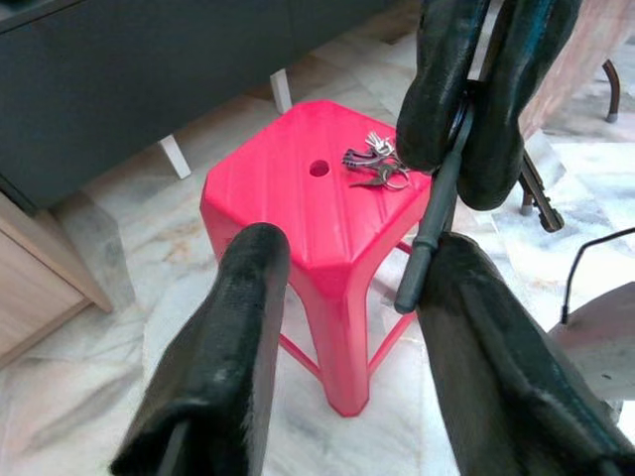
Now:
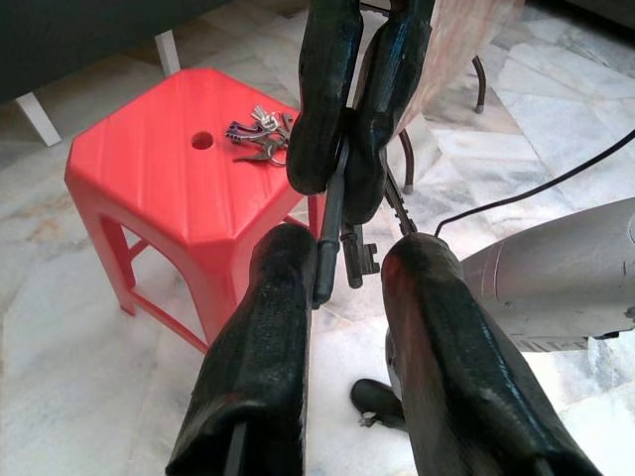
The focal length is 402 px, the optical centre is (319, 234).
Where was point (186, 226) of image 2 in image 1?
[305, 250]
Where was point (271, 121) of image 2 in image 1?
[385, 146]
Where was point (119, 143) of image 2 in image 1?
[245, 173]
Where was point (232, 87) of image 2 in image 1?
[346, 116]
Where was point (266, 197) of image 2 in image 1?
[382, 222]
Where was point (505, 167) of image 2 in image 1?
out of view
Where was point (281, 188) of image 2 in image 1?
[396, 213]
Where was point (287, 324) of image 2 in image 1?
on the gripper
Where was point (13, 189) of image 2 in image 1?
[153, 217]
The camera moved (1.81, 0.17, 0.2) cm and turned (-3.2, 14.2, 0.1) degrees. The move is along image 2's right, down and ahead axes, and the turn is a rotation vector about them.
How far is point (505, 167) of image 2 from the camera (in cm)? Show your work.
Same point in image 1: out of view, so can't triangulate
Estimated depth ≈ 119.7 cm
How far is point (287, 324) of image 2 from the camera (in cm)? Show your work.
Same point in image 1: it moves with the camera, so can't triangulate
Estimated depth ≈ 6.4 cm
